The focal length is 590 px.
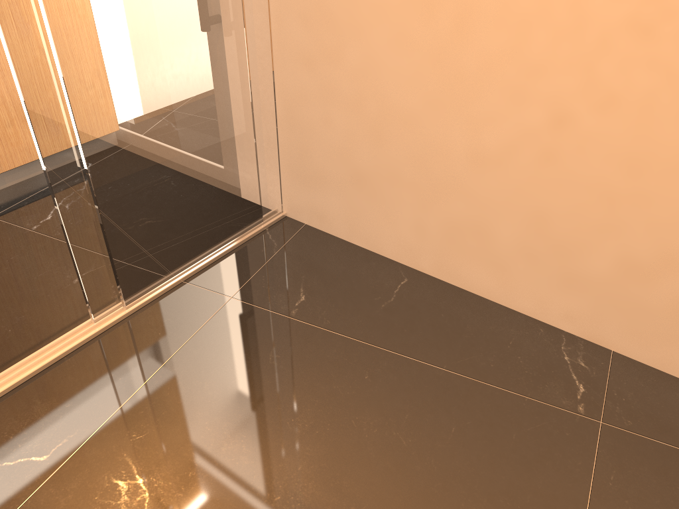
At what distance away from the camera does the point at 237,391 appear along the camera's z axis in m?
1.86

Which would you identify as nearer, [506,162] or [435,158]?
[506,162]

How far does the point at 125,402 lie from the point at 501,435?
1144 millimetres

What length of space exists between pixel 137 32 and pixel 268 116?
2.30ft

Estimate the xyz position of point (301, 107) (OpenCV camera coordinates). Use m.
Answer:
(-0.15, -0.59, 2.36)

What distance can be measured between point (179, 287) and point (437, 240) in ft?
3.34

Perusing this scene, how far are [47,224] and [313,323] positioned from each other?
1.40 metres

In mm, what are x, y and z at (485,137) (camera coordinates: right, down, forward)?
(479, -383, 1925)

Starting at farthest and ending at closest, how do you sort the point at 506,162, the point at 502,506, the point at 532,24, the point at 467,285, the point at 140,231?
the point at 467,285, the point at 140,231, the point at 506,162, the point at 532,24, the point at 502,506

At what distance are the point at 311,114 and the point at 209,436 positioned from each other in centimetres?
128

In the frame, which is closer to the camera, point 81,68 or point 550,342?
point 81,68

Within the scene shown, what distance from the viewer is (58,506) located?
5.04ft

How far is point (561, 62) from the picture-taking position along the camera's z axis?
167 cm

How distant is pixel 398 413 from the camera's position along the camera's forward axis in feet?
5.86

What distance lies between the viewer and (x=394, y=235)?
238 centimetres

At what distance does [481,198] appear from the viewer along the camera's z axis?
2041 mm

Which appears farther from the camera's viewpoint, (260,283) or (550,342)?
(260,283)

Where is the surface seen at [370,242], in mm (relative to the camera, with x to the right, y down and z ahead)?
(130, -52, 2476)

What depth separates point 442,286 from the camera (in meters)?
2.30

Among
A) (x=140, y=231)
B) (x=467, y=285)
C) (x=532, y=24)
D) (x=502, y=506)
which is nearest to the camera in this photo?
(x=502, y=506)

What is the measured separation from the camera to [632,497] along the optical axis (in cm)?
156

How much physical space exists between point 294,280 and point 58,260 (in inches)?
39.3

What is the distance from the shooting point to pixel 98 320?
6.90 ft
